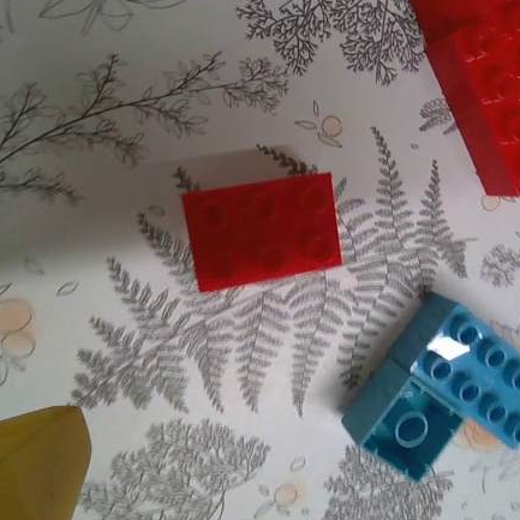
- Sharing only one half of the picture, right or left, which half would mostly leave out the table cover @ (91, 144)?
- right
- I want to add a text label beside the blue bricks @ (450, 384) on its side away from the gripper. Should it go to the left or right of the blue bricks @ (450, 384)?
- right
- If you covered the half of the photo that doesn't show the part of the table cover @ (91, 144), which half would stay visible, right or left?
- left
